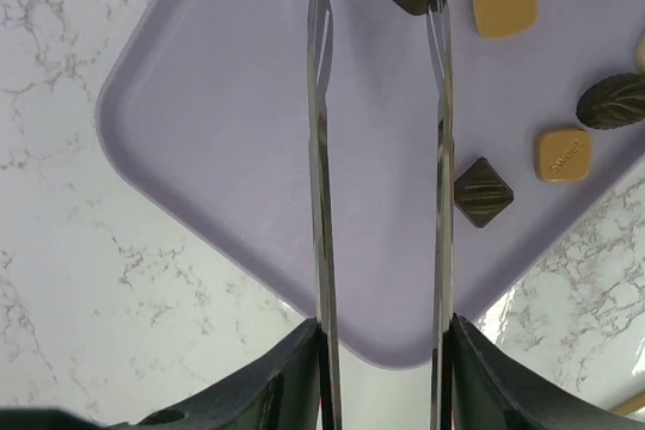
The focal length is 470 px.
distance from fingertips to the board at [215, 126]? No need to be exact. Reply in plain English. Answer: I'd put it at 16 centimetres.
